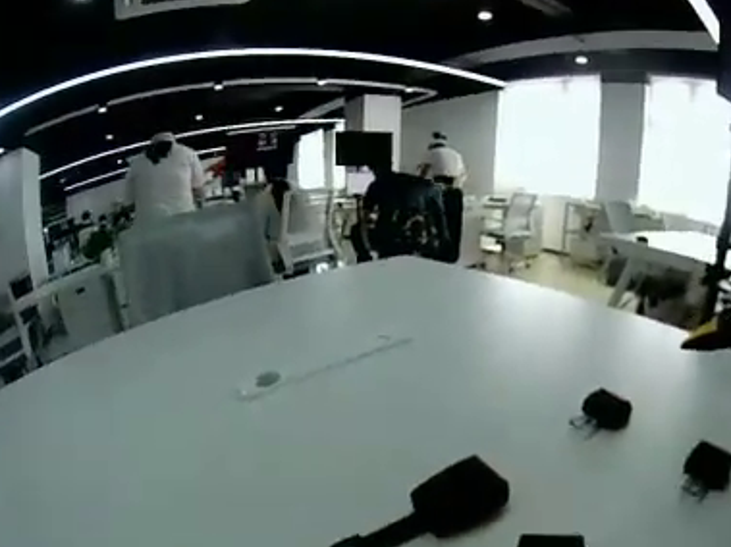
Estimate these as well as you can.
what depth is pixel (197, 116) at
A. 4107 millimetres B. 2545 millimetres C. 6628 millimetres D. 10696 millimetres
C
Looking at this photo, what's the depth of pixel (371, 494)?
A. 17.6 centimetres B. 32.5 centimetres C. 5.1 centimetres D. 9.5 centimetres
B
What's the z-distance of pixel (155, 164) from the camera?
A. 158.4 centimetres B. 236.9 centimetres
B
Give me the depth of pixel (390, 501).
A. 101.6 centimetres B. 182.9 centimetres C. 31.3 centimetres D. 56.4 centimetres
C
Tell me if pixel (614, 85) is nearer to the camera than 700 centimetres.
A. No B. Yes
B
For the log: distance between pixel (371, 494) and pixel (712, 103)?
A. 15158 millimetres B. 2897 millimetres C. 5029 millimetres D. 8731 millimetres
C
